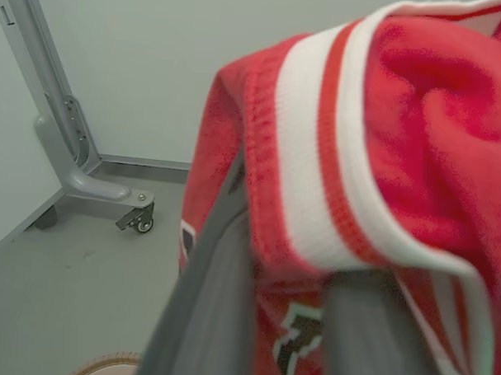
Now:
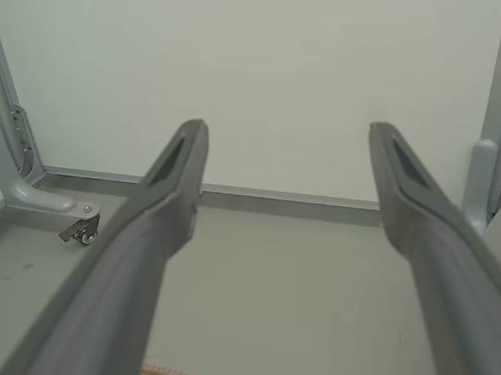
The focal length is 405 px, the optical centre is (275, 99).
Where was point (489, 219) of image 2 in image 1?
out of view
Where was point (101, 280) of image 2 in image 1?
on the gripper
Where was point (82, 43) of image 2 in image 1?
[128, 30]
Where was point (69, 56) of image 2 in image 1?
[116, 45]
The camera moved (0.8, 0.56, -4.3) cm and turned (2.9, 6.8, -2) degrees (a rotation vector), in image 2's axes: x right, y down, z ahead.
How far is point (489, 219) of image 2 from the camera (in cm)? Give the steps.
Match in image 1: out of view, so can't triangulate
Depth by eye ≈ 70.5 cm
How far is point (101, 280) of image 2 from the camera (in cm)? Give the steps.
Match in image 1: it moves with the camera, so can't triangulate
Depth by eye ≈ 6.5 cm
